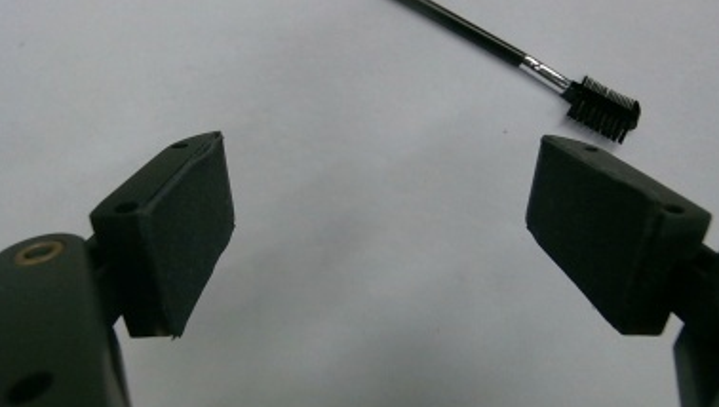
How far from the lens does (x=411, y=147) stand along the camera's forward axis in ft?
0.507

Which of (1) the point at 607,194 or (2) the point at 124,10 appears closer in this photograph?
(1) the point at 607,194

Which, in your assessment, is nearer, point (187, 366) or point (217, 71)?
point (187, 366)

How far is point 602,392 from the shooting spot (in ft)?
0.437

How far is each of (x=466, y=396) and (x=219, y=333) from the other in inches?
3.21

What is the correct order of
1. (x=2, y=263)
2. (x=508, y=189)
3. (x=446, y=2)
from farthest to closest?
(x=446, y=2), (x=508, y=189), (x=2, y=263)

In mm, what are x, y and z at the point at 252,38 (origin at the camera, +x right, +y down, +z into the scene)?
(-43, -67, 166)

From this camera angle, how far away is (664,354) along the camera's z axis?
0.137 meters

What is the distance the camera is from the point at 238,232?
0.143m

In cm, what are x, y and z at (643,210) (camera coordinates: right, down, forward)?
(5.1, 0.1, 7.3)

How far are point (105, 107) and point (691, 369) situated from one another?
0.606ft

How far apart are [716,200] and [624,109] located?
4.7cm

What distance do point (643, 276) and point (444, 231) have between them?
7.4 cm

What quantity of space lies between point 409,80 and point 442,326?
3.67 inches

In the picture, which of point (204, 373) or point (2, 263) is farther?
point (204, 373)

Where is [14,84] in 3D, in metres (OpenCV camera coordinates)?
(-0.132, -0.046, 0.155)

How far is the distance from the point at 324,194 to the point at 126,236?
0.273 ft

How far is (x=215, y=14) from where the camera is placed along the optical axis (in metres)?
0.168

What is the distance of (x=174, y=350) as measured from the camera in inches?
5.16

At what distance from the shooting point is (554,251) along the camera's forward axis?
0.322ft

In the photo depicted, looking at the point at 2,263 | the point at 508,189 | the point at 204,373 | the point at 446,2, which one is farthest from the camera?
the point at 446,2

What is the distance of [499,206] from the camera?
0.489 feet

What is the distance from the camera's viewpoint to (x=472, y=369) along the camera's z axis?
0.438 feet
